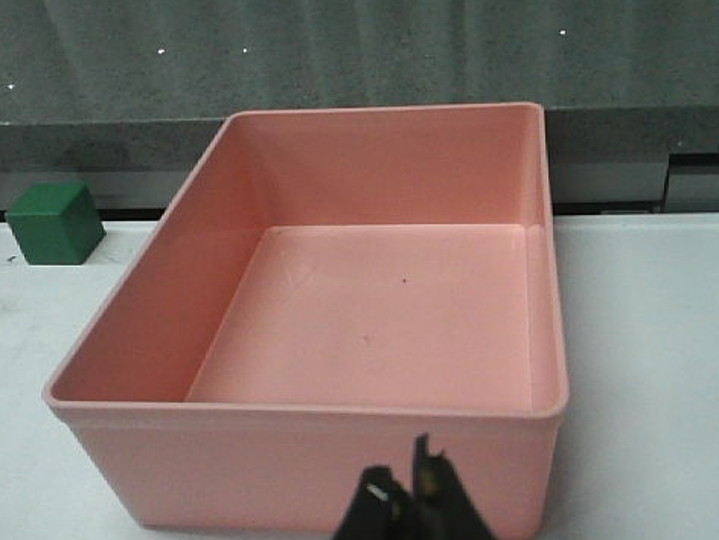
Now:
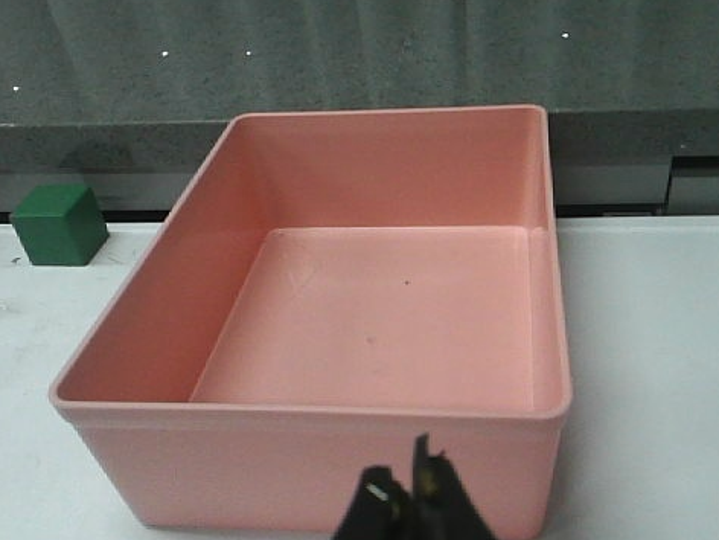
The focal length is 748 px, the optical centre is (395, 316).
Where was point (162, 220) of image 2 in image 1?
[158, 218]
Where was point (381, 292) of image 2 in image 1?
[378, 290]
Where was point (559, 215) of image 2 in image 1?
[557, 213]
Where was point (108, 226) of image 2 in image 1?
[105, 224]
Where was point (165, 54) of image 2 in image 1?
[161, 51]
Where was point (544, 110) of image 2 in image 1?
[541, 108]
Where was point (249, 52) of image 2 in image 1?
[245, 50]
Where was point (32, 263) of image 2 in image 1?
[28, 262]
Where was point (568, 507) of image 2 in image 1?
[566, 506]
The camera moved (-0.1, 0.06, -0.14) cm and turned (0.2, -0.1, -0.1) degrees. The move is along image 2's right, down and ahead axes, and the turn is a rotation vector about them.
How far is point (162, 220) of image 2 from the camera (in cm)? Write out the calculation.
In image 1: (158, 218)
Lens distortion: small
With the camera's turn undone = (158, 218) rotated by (-0.2, 0.1, 0.1) degrees = (160, 220)
Parallax in x = 160 - 162 = -2 px, too small to triangulate
Depth ≈ 67.1 cm
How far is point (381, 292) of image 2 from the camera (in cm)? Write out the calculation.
In image 1: (378, 290)
Lens distortion: small
With the camera's turn undone = (378, 290) rotated by (-0.2, 0.1, 0.1) degrees = (379, 293)
Parallax in x = 379 - 381 = -2 px, too small to triangulate
Depth ≈ 55.0 cm
